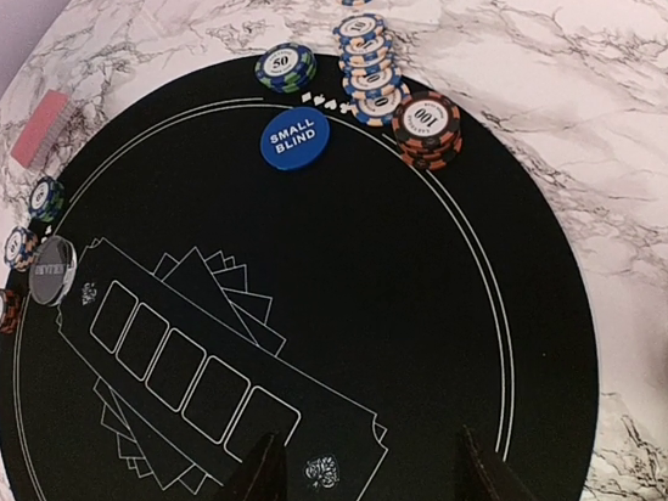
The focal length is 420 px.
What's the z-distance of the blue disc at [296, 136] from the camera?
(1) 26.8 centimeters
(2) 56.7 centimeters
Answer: 1
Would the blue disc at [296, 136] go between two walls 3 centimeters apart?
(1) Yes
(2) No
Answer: 2
